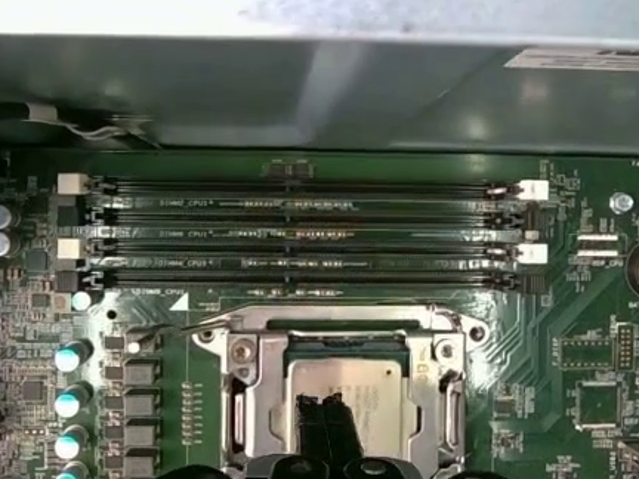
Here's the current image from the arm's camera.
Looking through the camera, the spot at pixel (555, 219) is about 21 centimeters away.
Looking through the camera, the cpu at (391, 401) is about 20 centimeters away.
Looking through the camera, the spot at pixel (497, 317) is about 21 centimeters away.
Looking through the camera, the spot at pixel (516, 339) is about 21 centimeters away.
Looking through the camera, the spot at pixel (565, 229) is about 22 centimeters away.
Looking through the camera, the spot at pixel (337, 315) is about 21 centimeters away.
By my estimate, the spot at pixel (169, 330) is 20 centimeters from the camera.
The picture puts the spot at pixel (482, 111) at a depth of 15 centimeters.
